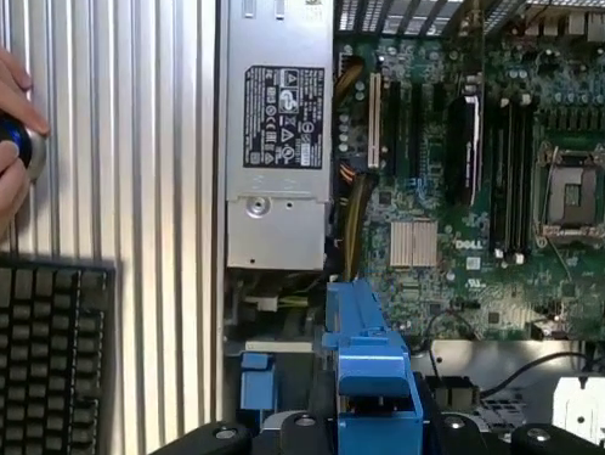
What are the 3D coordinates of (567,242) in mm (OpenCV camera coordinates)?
(256, 15, 443)

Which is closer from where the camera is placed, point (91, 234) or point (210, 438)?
point (210, 438)

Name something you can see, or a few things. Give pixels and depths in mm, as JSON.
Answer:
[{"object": "keyboard", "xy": [35, 386], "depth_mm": 453}, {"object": "disk", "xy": [372, 393], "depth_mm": 118}]

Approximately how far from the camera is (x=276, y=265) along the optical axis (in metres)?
0.312

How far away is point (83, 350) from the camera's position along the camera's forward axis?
458 millimetres

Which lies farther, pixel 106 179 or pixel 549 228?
pixel 106 179

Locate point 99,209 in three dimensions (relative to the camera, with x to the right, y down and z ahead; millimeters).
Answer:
(-202, -17, 489)

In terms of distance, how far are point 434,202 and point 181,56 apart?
285 millimetres

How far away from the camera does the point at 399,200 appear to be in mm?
454

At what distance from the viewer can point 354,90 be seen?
44.8 centimetres

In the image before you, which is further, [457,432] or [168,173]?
[168,173]

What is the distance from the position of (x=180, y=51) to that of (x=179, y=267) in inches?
8.38

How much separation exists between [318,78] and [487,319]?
0.959 feet

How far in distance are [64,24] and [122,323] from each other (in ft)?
0.977

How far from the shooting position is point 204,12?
0.474 metres

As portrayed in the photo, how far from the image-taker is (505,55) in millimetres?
446

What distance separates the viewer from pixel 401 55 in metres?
0.451

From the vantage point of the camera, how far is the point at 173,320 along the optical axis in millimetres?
488
